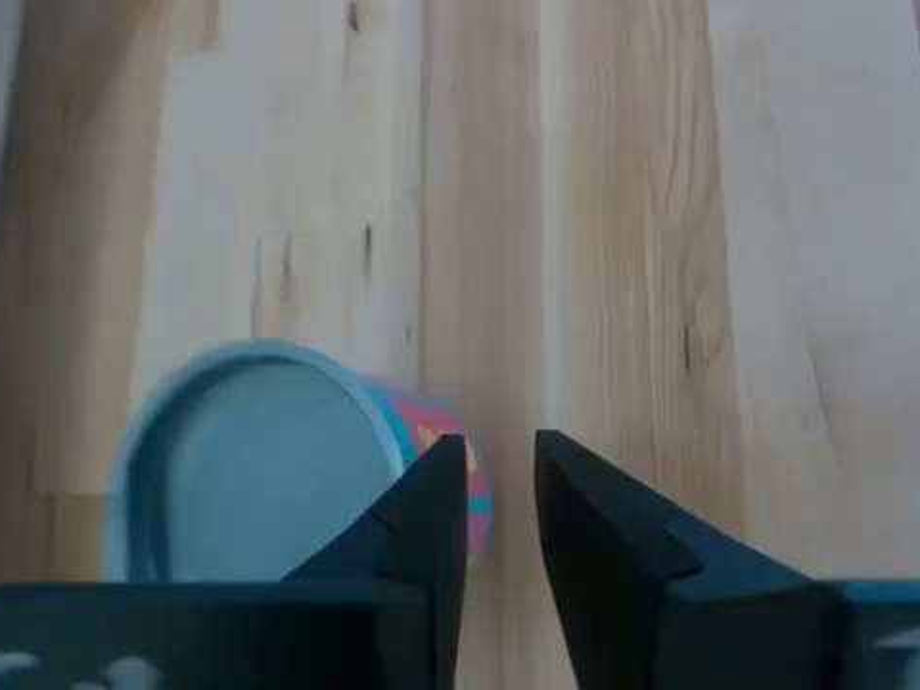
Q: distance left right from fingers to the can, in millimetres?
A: 43 left
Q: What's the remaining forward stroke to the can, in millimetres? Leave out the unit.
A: 14
